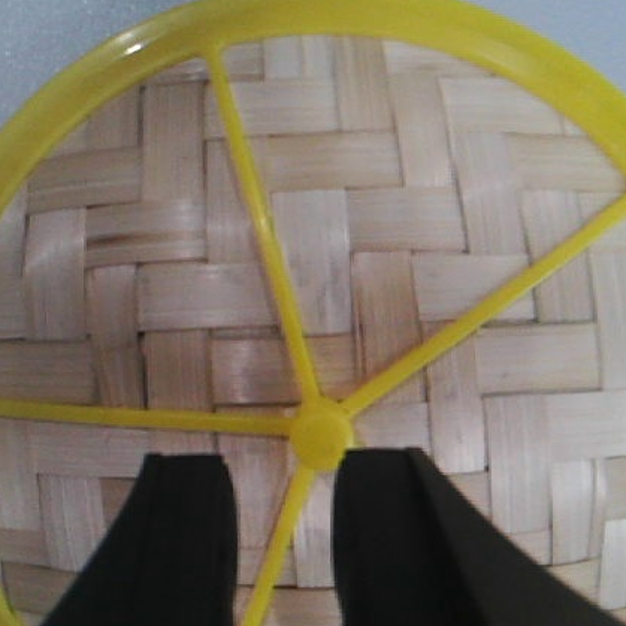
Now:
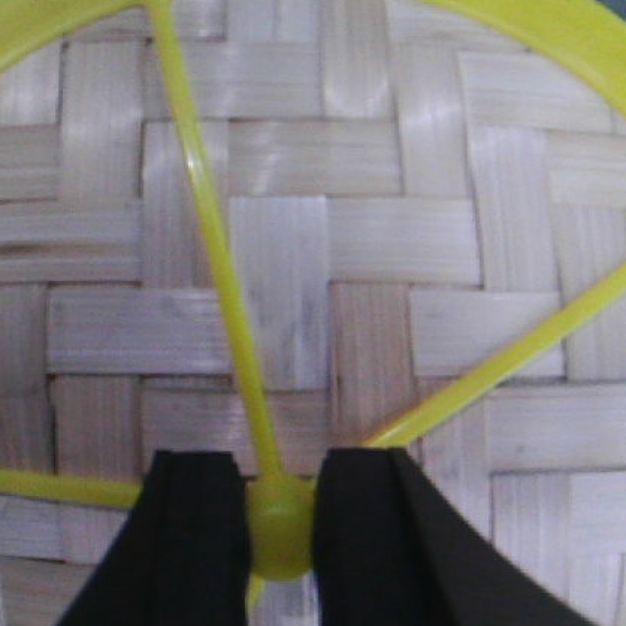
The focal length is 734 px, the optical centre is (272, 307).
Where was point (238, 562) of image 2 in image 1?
on the gripper
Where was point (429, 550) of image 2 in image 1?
on the gripper
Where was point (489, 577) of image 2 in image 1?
on the gripper
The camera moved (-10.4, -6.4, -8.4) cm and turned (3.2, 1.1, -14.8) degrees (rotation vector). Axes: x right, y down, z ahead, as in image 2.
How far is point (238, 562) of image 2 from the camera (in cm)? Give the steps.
Same point in image 1: it moves with the camera, so can't triangulate
Estimated depth ≈ 9.0 cm
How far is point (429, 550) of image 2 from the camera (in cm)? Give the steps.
Same point in image 1: it moves with the camera, so can't triangulate
Estimated depth ≈ 8.5 cm
